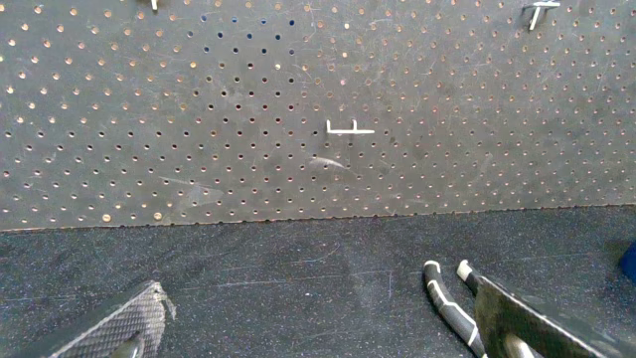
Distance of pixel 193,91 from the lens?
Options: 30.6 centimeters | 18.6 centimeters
30.6 centimeters
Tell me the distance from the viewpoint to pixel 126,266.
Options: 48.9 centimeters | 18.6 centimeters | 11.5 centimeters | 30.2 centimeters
30.2 centimeters
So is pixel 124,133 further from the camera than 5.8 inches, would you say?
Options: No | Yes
Yes
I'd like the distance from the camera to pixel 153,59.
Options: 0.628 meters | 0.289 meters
0.289 meters
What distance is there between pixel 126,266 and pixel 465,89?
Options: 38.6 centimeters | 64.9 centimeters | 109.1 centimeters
38.6 centimeters
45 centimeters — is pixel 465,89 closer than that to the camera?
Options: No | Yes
Yes
